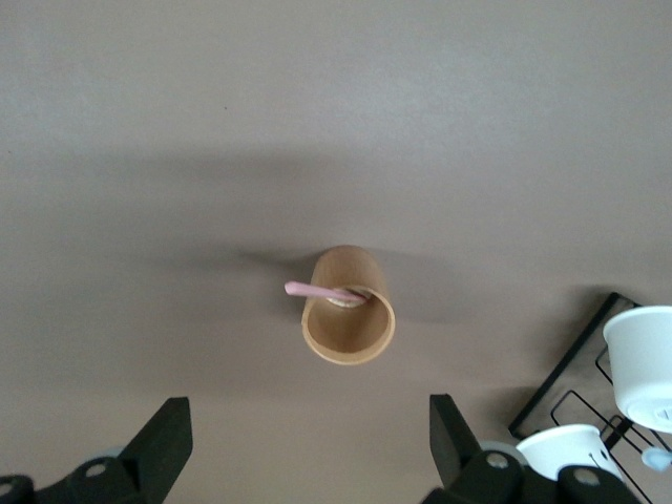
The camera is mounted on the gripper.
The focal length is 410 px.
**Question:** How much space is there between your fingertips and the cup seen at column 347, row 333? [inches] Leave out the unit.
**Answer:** 10.0

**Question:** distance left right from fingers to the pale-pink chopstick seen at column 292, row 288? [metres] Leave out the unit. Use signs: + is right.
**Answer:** -0.021

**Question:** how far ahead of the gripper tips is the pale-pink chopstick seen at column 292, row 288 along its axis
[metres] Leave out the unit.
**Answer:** 0.130

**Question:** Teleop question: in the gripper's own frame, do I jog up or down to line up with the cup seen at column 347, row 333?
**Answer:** down

